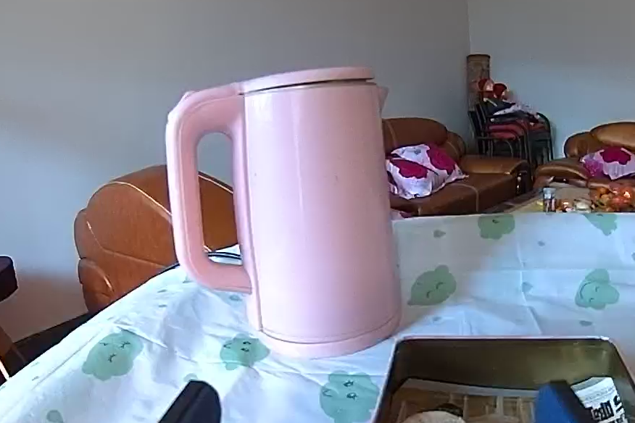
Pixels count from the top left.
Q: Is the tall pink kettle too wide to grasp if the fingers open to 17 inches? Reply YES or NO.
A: NO.
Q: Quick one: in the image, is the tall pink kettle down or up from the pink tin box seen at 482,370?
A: up
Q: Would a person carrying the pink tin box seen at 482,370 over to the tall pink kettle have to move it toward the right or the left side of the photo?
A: left
